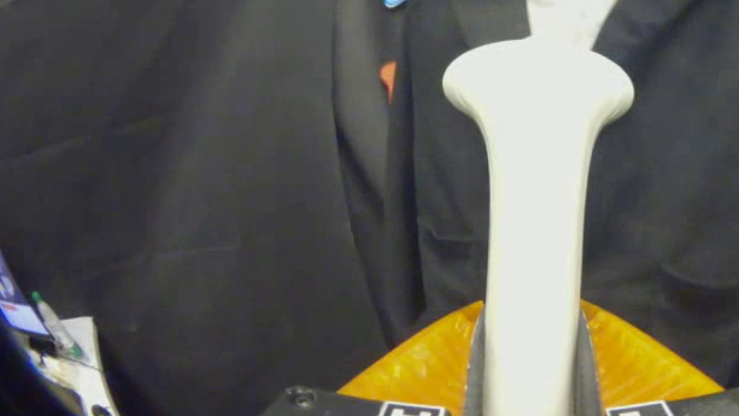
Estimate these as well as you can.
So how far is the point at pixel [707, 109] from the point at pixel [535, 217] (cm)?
21.1 cm
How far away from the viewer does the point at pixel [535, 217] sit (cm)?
12.2 cm
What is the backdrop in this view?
Draped black fabric
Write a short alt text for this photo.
A gripper with orange fingers holds a smooth white object with a flared top in front of black fabric.
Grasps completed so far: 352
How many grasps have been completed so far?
352 grasps
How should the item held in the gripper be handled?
Keep a steady, gentle grip on its narrow middle and move it slowly so it doesn't slip.
